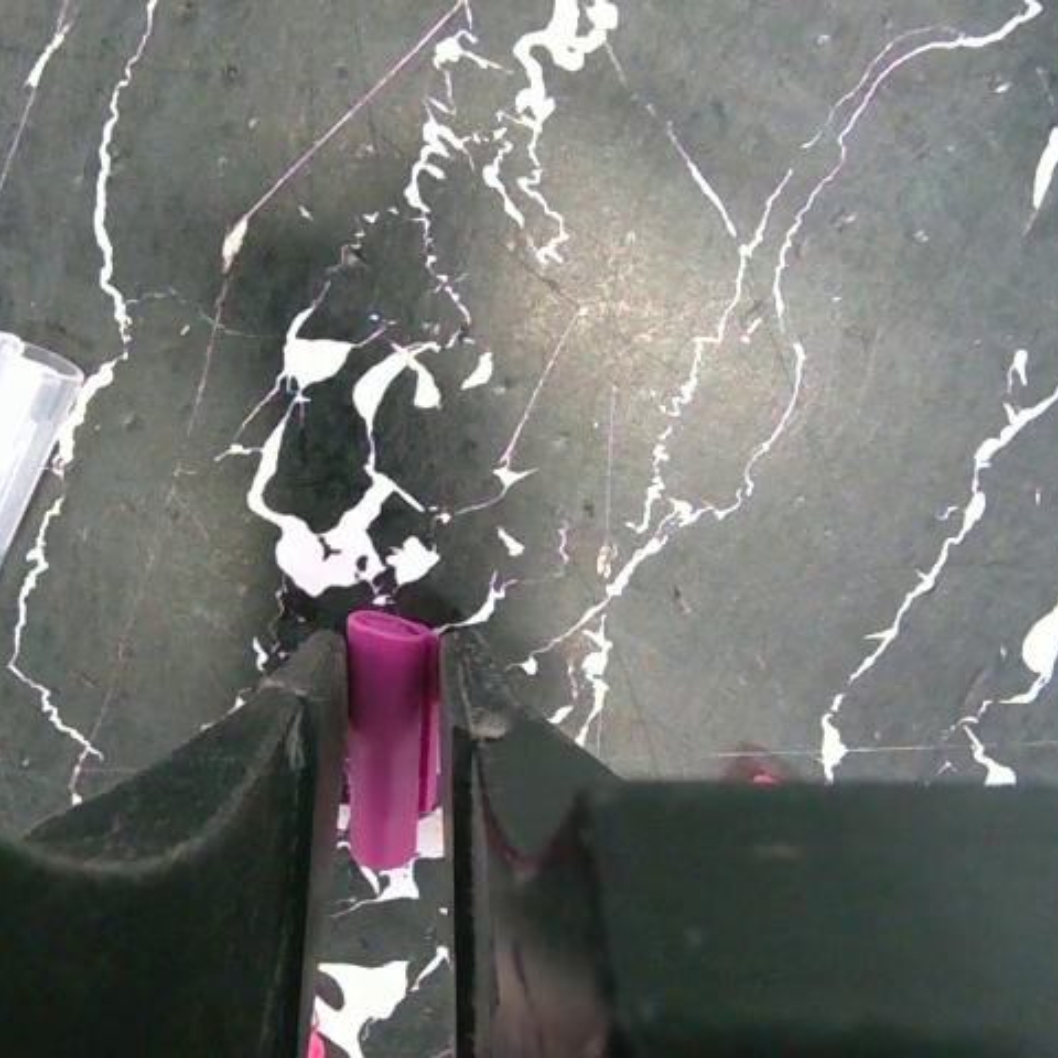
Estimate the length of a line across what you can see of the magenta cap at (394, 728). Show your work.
Actual size: about 4.0 cm
Opposite edges: (394, 616), (394, 867)
Size in pixels = 867 - 616 = 251 px
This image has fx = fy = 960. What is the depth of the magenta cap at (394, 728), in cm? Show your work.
Depth = focal length * actual size / size in pixels = 960 * 4.0 / 251 = 15.3 cm
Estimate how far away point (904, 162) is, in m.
0.13
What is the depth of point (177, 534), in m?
0.15
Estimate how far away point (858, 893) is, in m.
0.03
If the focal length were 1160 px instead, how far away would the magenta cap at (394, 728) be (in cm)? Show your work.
Depth = focal length * actual size / size in pixels = 1160 * 4.0 / 251 = 18.5 cm
